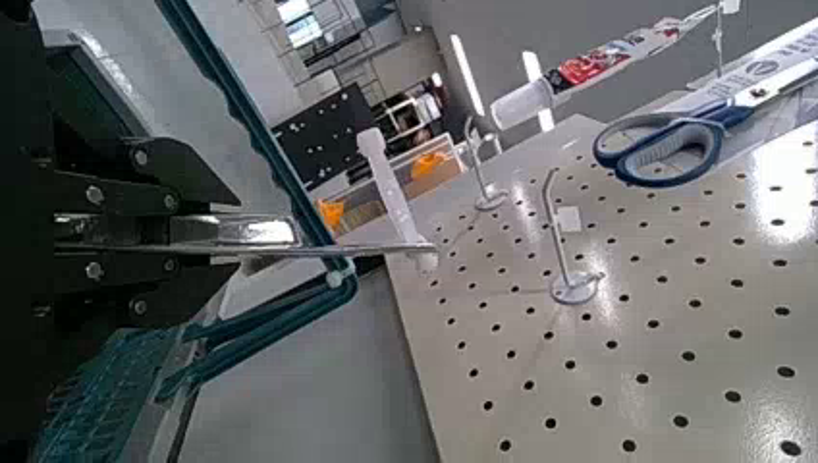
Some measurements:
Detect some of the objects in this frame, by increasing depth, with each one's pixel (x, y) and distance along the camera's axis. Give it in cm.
1. white pegboard: [699, 342]; 23.9 cm
2. blue-handled scissors: [631, 143]; 27.9 cm
3. black perforated panel: [319, 141]; 439.7 cm

